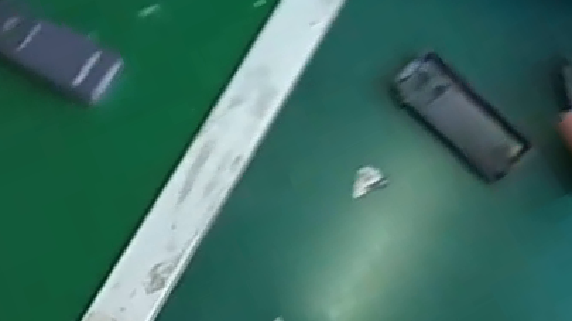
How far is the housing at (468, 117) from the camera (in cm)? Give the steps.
Edges: (403, 65), (512, 168)
Real span ≈ 11.1 cm
Span in the image = √((512 − 403)² + (168 − 65)²) = 150 px
Focal length ≈ 800 px
Depth = focal length × real span ÷ span in the image = 800 × 11.1 ÷ 150 = 59.2 cm
